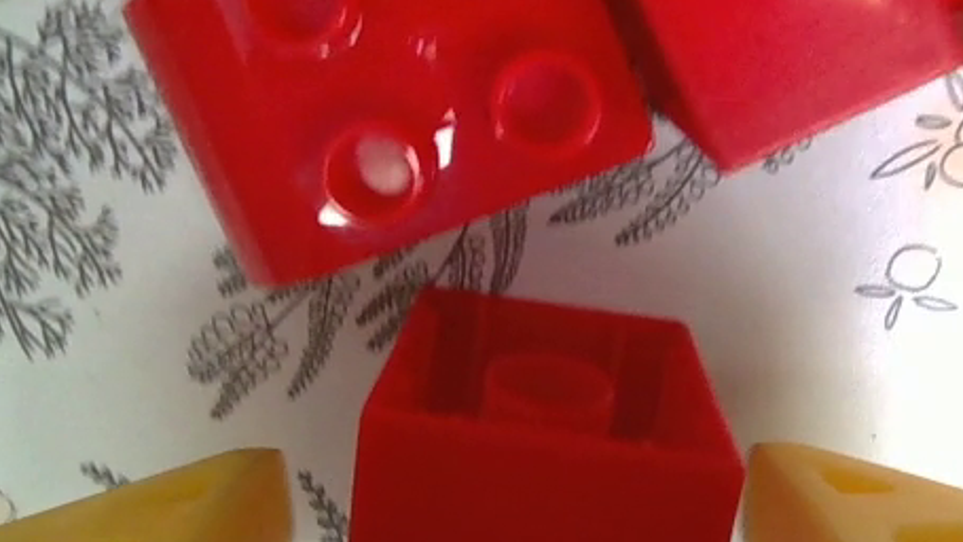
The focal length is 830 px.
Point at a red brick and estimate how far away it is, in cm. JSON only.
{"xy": [542, 540], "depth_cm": 6.8}
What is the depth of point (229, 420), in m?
0.103
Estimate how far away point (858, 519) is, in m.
0.071
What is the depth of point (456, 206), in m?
0.075
